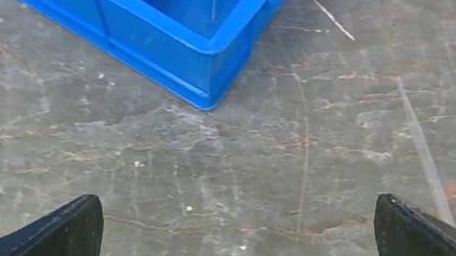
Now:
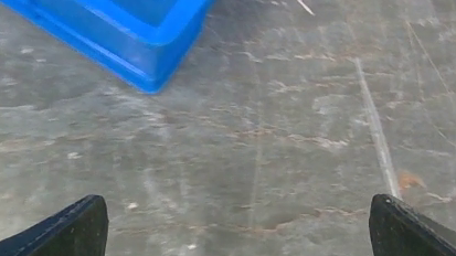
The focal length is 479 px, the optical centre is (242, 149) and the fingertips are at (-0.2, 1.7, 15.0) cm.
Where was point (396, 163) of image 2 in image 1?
[441, 173]
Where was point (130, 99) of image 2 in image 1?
[188, 116]
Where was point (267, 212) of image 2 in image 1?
[315, 217]
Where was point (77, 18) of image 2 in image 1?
[143, 40]
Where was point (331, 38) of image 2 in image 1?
[373, 59]
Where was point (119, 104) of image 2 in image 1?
[178, 119]
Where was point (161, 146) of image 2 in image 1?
[216, 156]
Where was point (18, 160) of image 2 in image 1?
[91, 167]
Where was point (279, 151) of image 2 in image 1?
[326, 161]
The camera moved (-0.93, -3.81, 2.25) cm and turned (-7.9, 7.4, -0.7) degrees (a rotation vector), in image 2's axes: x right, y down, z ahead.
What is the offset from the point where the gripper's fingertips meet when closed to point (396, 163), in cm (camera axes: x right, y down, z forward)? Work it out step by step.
Same point in image 1: (441, 173)
Lens distortion: small
Corrected for the turn = (441, 173) rotated by (7.9, -7.4, 0.7) degrees = (372, 109)
Parallax in y = 109 - 163 = -54 px
Pixels from centre = 109 - 149 = -40 px
Depth = (focal length · move down - pixels from centre · move ahead) / parallax = (479 · (-3.81) - (-40) · 2.25) / (-54) = (-1824.99 - (-90)) / (-54) = -1734.99 / (-54) = 32.1 cm
Right of the camera = (x - centre x) · depth / focal length = (396 - 242) · 32.1 / 479 = 10.3 cm
Down from the camera = (y - centre y) · depth / focal length = (163 - 149) · 32.1 / 479 = 0.9 cm
Offset = (right, down, depth) - fingertips = (10.3, 0.9, 32.1) - (-0.2, 1.7, 15.0) = (10.5, -0.8, 17.1) cm
Between the fingers? no
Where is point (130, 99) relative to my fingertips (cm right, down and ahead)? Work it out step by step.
Same point in image 1: (188, 116)
Lens distortion: small
Corrected for the turn = (188, 116) rotated by (7.9, -7.4, 0.7) degrees = (123, 46)
Parallax in y = 46 - 99 = -53 px
Pixels from centre = 46 - 149 = -103 px
Depth = (focal length · move down - pixels from centre · move ahead) / parallax = (479 · (-3.81) - (-103) · 2.25) / (-53) = (-1824.99 - (-231.75)) / (-53) = -1593.24 / (-53) = 30.1 cm
Right of the camera = (x - centre x) · depth / focal length = (130 - 242) · 30.1 / 479 = -7.0 cm
Down from the camera = (y - centre y) · depth / focal length = (99 - 149) · 30.1 / 479 = -3.1 cm
Offset = (right, down, depth) - fingertips = (-7.0, -3.1, 30.1) - (-0.2, 1.7, 15.0) = (-6.8, -4.8, 15.1) cm
Between the fingers? no
